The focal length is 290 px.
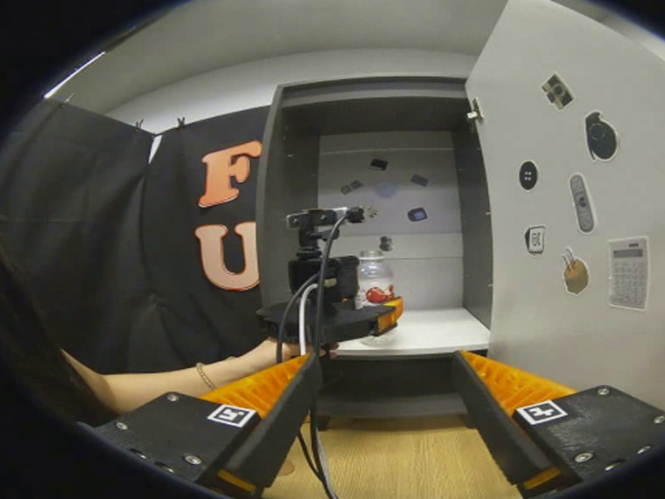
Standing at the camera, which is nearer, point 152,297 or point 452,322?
point 452,322

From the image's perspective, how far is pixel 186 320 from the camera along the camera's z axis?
101.6 cm

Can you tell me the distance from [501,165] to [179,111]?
5.504 ft

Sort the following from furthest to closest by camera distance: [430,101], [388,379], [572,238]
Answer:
[388,379]
[430,101]
[572,238]

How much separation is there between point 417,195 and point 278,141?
0.42 m

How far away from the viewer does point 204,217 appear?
1037 mm

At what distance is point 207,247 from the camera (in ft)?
3.39

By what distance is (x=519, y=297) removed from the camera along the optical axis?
0.29m

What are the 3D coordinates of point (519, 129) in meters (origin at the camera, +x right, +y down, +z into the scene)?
(0.223, -0.173, 0.255)

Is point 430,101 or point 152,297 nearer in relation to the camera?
point 430,101

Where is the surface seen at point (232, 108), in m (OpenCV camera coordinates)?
(-0.576, -0.839, 1.246)

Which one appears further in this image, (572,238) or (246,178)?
(246,178)

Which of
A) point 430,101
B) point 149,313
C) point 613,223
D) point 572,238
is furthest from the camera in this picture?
point 149,313

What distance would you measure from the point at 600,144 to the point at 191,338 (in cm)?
129.5

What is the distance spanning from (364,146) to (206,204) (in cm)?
67.6

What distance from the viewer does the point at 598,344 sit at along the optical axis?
131 millimetres

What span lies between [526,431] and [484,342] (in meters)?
0.43

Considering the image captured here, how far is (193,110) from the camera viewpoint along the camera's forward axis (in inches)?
49.45

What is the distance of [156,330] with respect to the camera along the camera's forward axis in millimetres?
876

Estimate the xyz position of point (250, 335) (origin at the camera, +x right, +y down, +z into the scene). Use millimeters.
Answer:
(-334, 376, 1018)

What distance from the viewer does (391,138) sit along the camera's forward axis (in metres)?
0.75

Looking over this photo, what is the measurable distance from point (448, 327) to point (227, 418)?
0.55 metres

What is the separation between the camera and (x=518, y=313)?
0.29m
